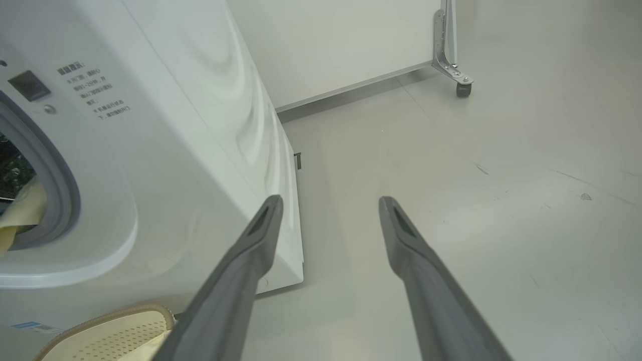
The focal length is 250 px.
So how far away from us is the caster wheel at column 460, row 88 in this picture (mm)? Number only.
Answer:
735
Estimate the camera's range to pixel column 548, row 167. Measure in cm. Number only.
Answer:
49.9
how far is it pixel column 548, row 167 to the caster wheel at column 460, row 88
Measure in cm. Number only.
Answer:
34.5
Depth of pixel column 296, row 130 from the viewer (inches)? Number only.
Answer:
34.4
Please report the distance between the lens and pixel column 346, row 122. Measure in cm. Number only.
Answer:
82.3
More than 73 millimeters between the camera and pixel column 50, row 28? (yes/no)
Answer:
Yes.
